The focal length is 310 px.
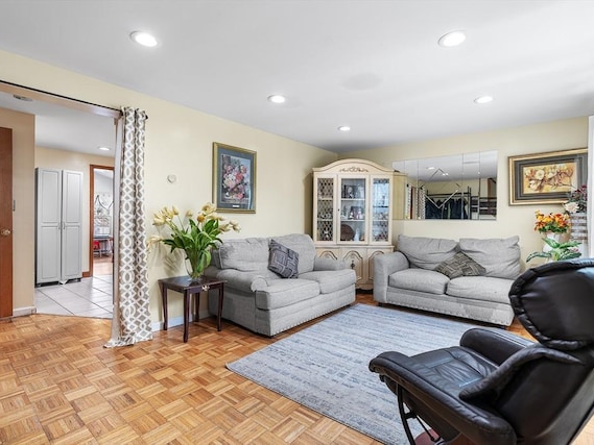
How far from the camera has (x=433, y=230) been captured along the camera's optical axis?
452 centimetres

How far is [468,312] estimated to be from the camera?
11.0ft

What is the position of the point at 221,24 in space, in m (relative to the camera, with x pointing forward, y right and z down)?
(1.90, -0.46, -1.21)

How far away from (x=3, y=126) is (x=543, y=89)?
216 inches

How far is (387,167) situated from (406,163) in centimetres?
31

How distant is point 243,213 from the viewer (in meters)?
3.99

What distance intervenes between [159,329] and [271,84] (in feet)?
8.48

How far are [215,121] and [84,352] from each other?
8.63 feet

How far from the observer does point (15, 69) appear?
7.46 ft

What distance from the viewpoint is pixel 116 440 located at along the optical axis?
5.21 ft

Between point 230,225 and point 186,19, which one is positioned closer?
point 186,19

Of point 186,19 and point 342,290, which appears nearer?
point 186,19

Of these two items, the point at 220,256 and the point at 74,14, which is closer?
the point at 74,14

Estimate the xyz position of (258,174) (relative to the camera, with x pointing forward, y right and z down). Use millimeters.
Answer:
(4196, -520, -647)

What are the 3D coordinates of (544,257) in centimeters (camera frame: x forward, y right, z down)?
(351, 281, 40)

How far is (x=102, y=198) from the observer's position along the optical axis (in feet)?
30.3

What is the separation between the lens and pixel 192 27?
6.34 ft

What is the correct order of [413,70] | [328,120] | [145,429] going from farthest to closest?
[328,120] > [413,70] > [145,429]

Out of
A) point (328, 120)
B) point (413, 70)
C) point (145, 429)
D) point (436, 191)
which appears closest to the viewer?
point (145, 429)

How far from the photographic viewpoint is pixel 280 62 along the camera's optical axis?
7.67 ft

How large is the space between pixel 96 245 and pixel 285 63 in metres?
8.46

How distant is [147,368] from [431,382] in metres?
2.08

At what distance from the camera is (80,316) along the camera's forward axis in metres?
3.61
